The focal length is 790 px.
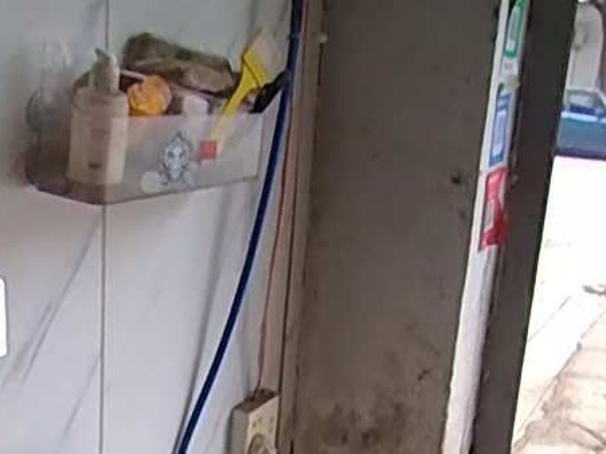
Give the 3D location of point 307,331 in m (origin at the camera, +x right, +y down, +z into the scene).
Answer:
(0.006, 0.163, 1.234)

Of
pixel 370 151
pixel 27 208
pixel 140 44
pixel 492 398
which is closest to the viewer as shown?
pixel 27 208

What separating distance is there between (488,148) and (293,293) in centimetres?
35.4

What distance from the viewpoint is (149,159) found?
2.276 feet

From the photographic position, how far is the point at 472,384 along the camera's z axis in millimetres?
1309

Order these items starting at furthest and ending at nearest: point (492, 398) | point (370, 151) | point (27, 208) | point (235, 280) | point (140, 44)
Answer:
point (492, 398)
point (370, 151)
point (235, 280)
point (140, 44)
point (27, 208)

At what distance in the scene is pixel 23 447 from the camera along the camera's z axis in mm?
728

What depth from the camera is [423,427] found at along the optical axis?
3.967 feet

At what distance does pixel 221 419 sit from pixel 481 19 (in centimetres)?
63.1

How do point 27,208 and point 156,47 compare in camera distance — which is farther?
point 156,47

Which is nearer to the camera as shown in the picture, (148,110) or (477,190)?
(148,110)

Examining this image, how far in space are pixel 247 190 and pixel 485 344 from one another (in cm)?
58.9

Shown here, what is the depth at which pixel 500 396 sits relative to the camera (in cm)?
143.4

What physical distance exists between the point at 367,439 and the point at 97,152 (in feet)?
2.520

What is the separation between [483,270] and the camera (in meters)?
1.211

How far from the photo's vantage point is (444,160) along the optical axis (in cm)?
109.1

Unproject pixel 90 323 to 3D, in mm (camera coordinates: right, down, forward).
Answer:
(-215, 97, 792)

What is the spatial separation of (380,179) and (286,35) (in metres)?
0.279

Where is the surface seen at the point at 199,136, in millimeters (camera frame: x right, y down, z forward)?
(-100, -87, 756)

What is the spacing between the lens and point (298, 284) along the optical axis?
1202 mm

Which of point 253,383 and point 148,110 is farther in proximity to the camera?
point 253,383

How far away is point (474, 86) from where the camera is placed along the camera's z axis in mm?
1054

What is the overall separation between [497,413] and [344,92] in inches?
27.43
